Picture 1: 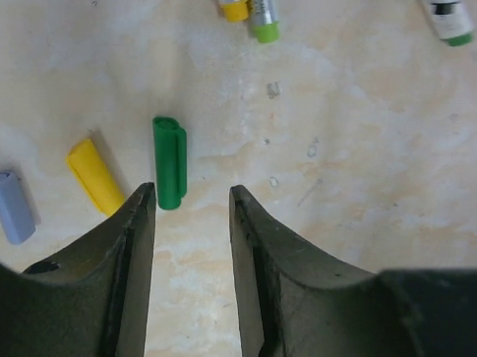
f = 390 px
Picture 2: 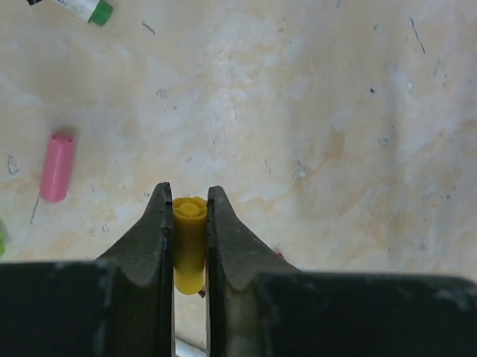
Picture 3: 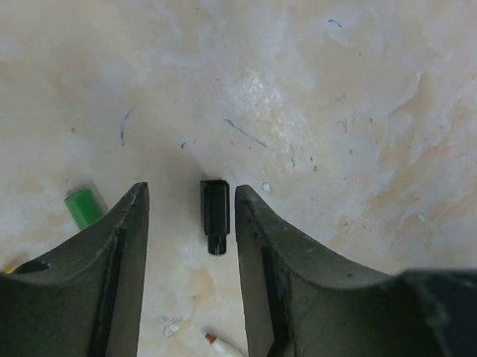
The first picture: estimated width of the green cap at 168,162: 1.3 cm.
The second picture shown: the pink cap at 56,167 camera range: 17.9 cm.
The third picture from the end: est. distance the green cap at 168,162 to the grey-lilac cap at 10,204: 6.9 cm.
